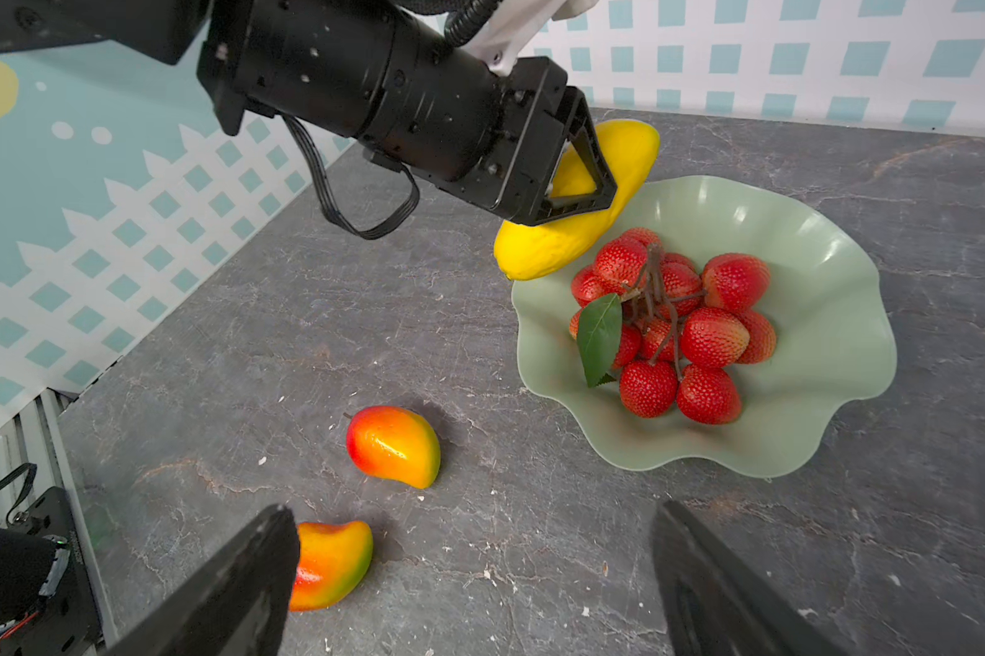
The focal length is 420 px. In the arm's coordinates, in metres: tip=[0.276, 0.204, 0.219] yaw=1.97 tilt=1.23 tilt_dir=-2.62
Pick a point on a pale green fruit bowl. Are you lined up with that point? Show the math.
Pale green fruit bowl: at (823, 301)
Spot straight below the gripper: (588, 649)
Gap right in the image ≈ 0.185 m
Gap up in the image ≈ 0.162 m
Image right, in the arm's axes = (cos(yaw), sin(yaw)) = (cos(1.97), sin(1.97)) = (-0.389, 0.921)
Image up, in the arm's axes = (-sin(yaw), cos(yaw)) = (-0.921, -0.389)
Move = gap right × image right + gap up × image up = 0.185 × (-0.389, 0.921) + 0.162 × (-0.921, -0.389) = (-0.221, 0.107) m
New position = tip + move = (0.276, 0.204) + (-0.221, 0.107) = (0.055, 0.311) m
Length of the move = √((-0.221)² + 0.107²) = 0.246 m
Lined up (within 0.02 m)? 0.246 ≥ 0.02, so no
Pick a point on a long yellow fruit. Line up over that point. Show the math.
Long yellow fruit: at (537, 248)
Spot straight below the gripper: (588, 649)
Gap right in the image ≈ 0.015 m (as if seen from straight overhead; perspective puts the point's pixel left of the landing spot)
Gap up in the image ≈ 0.176 m
Image right, in the arm's axes = (cos(yaw), sin(yaw)) = (cos(1.97), sin(1.97)) = (-0.389, 0.921)
Image up, in the arm's axes = (-sin(yaw), cos(yaw)) = (-0.921, -0.389)
Move = gap right × image right + gap up × image up = 0.015 × (-0.389, 0.921) + 0.176 × (-0.921, -0.389) = (-0.168, -0.055) m
New position = tip + move = (0.276, 0.204) + (-0.168, -0.055) = (0.108, 0.149) m
Length of the move = √((-0.168)² + (-0.055)²) = 0.177 m
Lined up before moving (within 0.02 m)? 0.177 ≥ 0.02, so no
